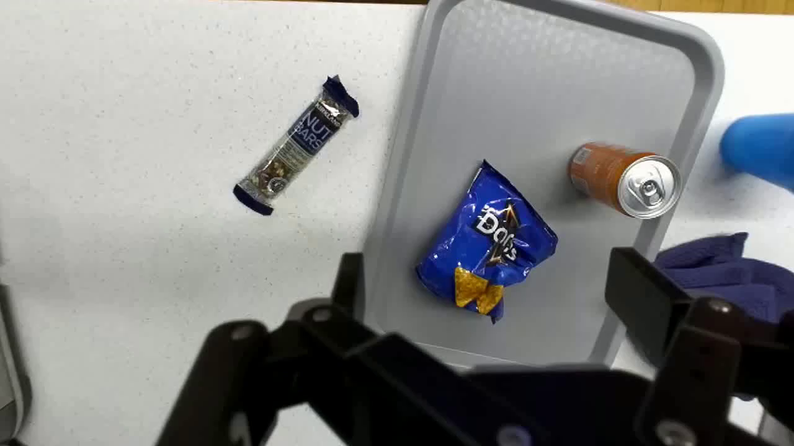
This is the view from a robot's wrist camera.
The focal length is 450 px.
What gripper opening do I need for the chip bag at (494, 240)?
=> 9.7 centimeters
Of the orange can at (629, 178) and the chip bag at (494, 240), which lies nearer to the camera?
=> the orange can
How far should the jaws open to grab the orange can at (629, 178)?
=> 5.3 centimeters
